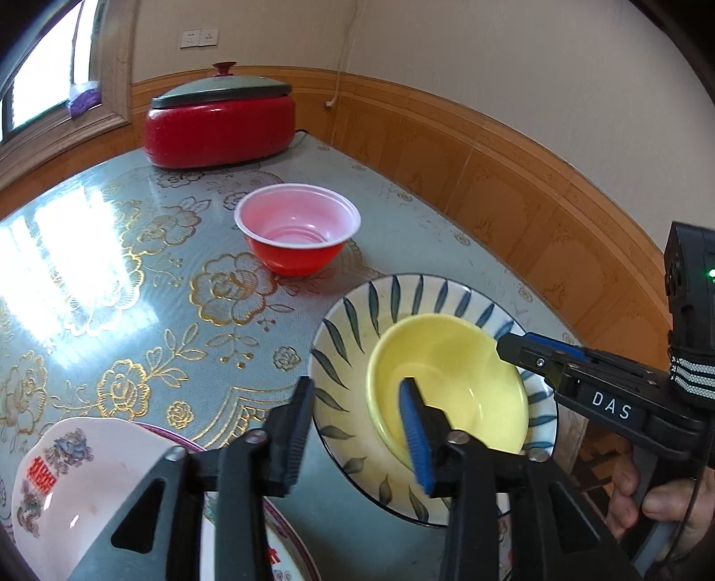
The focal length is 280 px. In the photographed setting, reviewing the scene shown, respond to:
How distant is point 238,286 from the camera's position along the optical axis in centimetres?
24.2

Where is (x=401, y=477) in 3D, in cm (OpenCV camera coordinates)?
(2.8, 10.3, 14.9)

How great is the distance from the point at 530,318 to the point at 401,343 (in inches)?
9.21

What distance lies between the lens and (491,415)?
178 mm

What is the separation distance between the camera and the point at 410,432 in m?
0.089

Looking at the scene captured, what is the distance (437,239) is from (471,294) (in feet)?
0.598

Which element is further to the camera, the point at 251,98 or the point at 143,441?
the point at 251,98

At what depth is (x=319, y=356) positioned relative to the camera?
153mm

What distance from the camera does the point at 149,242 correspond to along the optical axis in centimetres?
25.2

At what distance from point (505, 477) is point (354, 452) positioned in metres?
0.094

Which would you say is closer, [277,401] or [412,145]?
[277,401]

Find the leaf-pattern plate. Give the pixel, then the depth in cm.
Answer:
(357, 330), 19.3 cm

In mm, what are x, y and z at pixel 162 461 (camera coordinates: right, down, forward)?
(-58, 44, 58)

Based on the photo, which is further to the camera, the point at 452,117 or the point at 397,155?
the point at 397,155

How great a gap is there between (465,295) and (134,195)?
493 millimetres

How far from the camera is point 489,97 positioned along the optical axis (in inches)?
28.32

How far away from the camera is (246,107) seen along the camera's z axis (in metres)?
0.335

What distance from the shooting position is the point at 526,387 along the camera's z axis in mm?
186

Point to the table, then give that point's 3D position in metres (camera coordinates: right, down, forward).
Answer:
(133, 250), at (-0.261, -0.073, 0.239)
